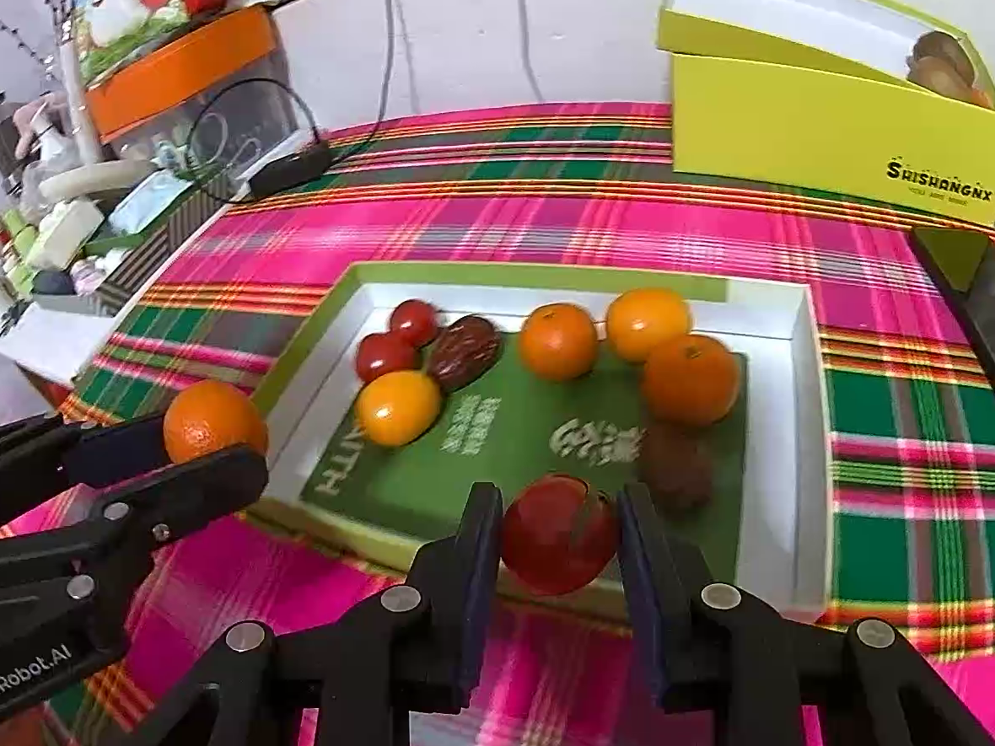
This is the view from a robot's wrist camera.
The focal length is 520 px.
The red tomato near column 558, row 534 is approximately 1.0 in in width.
The red tomato near column 558, row 534 lies at roughly 4.2 in from the camera.
Comparing the dark brown date near column 465, row 348 with the orange near column 207, row 416, the nearer to the camera is the orange.
